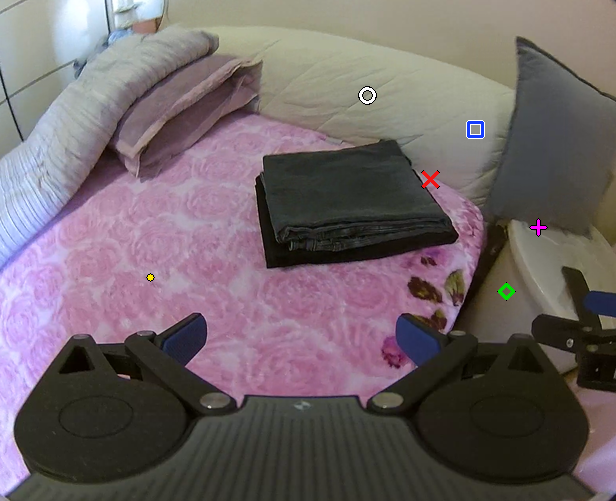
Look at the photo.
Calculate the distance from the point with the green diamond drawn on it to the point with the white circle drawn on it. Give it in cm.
around 55.1 centimeters
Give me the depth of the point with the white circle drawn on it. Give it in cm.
around 60.1 centimeters
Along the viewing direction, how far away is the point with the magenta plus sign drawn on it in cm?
around 51.8 centimeters
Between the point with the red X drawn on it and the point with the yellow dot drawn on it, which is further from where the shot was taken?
the point with the red X drawn on it
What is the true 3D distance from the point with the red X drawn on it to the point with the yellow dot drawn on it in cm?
around 60.6 centimeters
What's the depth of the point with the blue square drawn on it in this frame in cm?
around 51.0 centimeters
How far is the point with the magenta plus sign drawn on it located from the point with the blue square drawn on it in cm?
around 27.0 centimeters
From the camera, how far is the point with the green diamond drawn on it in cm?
around 54.1 centimeters
